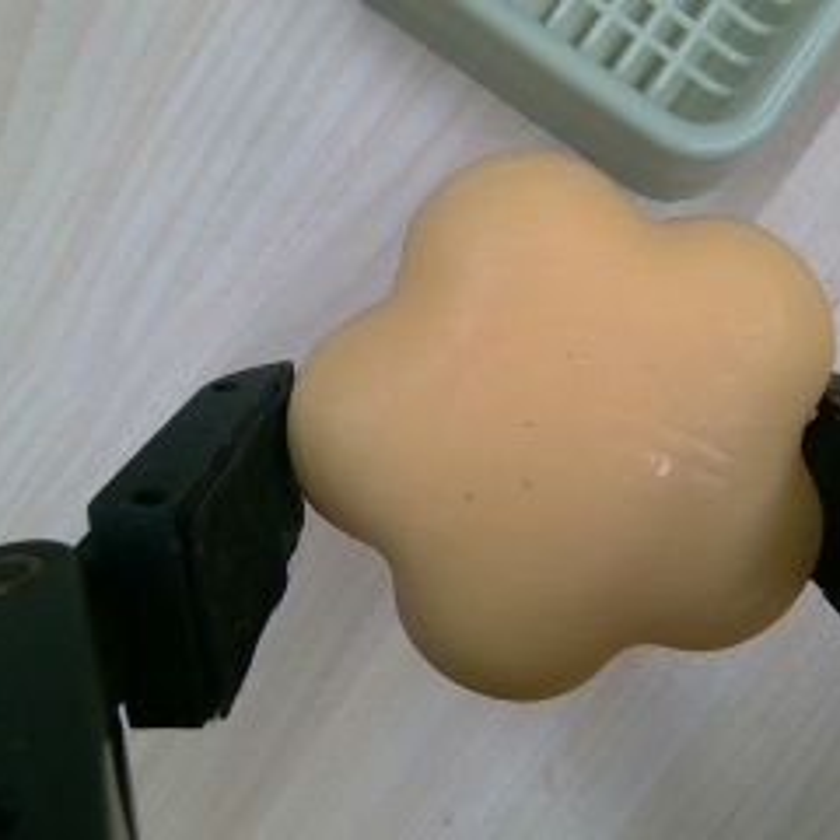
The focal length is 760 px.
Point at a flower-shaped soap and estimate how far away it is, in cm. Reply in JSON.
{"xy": [551, 411], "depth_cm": 7.4}
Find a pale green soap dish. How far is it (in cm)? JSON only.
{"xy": [659, 82], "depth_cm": 18.4}
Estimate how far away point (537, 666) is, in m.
0.077
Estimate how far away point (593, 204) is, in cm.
7.7
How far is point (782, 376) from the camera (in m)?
0.075
